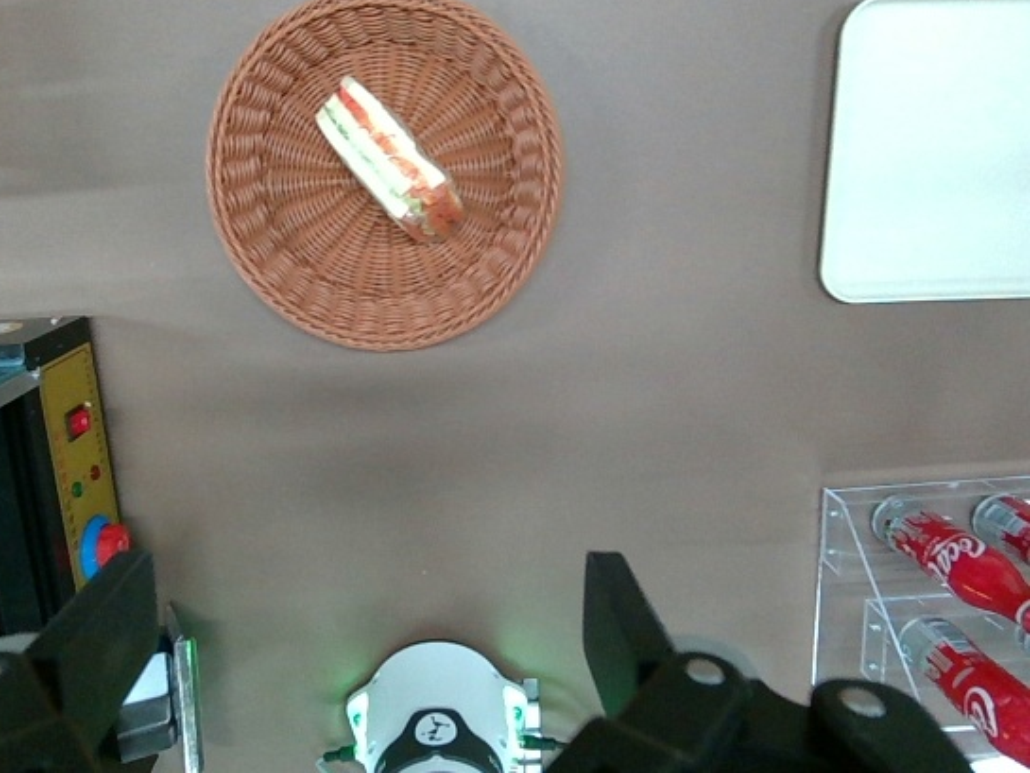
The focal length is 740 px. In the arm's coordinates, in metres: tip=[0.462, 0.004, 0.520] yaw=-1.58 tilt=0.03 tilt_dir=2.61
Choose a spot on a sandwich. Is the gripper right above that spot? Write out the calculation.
Sandwich: pixel (388, 157)
Where the gripper would land: (421, 280)
Error right in the picture ≈ -0.022 m
Error up in the picture ≈ 0.105 m
Picture right, in the arm's axes = (cos(yaw), sin(yaw)) = (cos(-1.58), sin(-1.58)) = (-0.009, -1.000)
Picture up, in the arm's axes = (-sin(yaw), cos(yaw)) = (1.000, -0.009)
Move = error right * picture right + error up * picture up = -0.022 * (-0.009, -1.000) + 0.105 * (1.000, -0.009) = (0.105, 0.021) m
Target = tip + move = (0.462, 0.004) + (0.105, 0.021) = (0.567, 0.025) m
Length of the move = sqrt(0.105^2 + 0.021^2) = 0.107 m
Lined up (within 0.02 m)? 0.107 >= 0.02, so no
